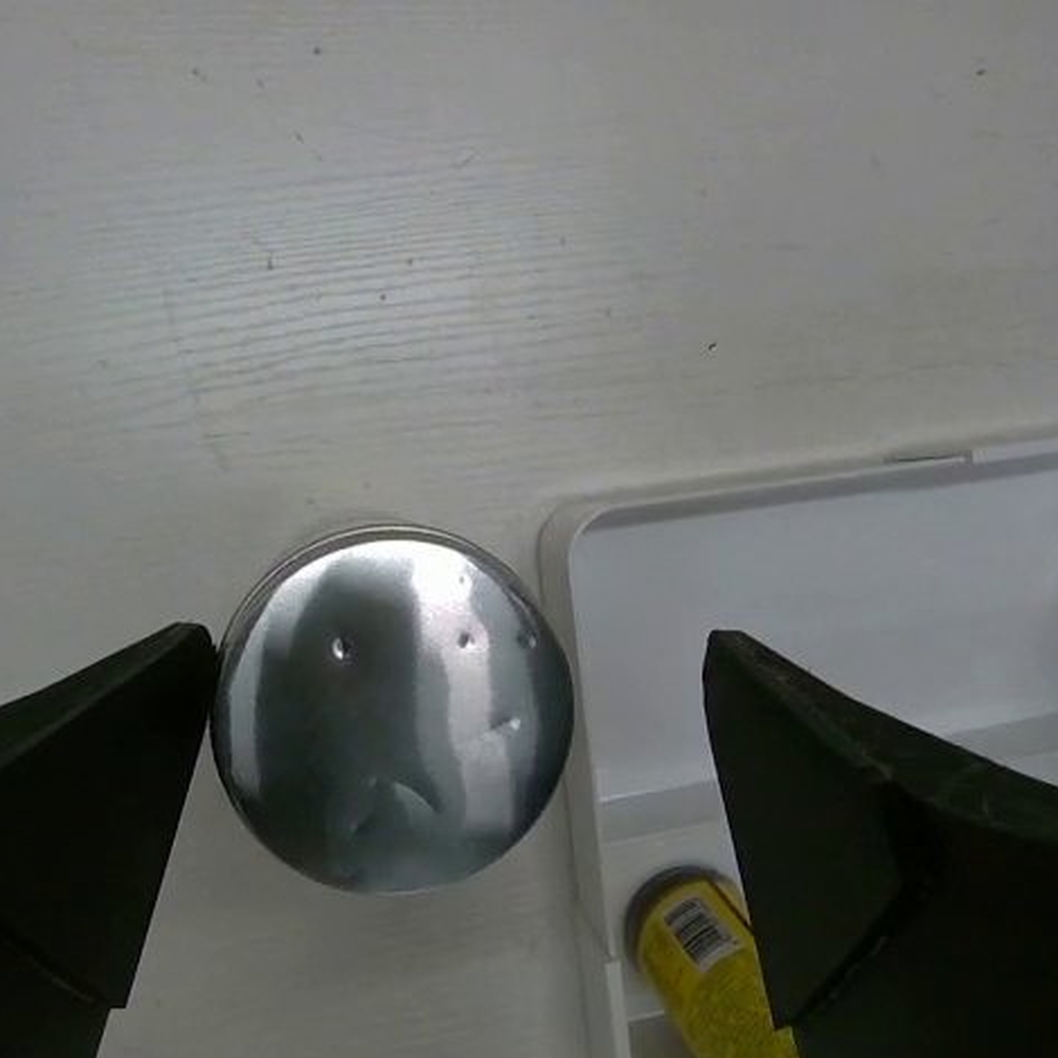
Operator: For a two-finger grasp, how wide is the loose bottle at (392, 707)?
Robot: ~5.6 centimetres
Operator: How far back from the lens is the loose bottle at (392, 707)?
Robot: ~13.7 centimetres
